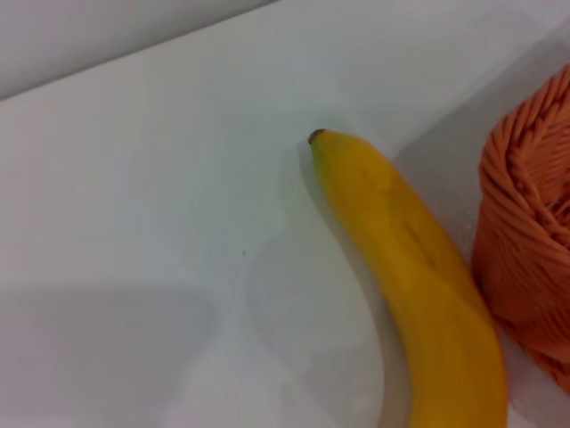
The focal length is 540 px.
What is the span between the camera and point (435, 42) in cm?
36.1

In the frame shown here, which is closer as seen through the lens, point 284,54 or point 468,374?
point 468,374

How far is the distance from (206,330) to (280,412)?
0.048 meters

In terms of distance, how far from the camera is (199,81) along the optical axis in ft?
1.027

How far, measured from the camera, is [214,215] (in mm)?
273

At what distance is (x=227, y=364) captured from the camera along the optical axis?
0.784 ft

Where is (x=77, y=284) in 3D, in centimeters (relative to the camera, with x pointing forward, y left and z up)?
(24.6, 9.0, -3.1)

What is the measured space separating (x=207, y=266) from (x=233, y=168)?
0.058 m

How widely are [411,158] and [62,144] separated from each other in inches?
7.42

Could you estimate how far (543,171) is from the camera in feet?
0.868

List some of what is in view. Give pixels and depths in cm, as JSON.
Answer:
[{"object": "banana", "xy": [419, 285], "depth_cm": 23.5}, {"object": "woven basket wall", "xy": [525, 241], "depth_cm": 18.3}]

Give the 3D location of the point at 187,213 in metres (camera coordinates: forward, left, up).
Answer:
(0.271, 0.046, 0.001)

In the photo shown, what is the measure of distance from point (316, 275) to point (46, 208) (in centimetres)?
13.4

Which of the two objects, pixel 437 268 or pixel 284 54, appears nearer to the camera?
pixel 437 268

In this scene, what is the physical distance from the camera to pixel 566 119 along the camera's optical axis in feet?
0.757

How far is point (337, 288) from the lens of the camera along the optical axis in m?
0.264

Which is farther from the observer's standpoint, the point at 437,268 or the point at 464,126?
the point at 464,126

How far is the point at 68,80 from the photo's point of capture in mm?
299
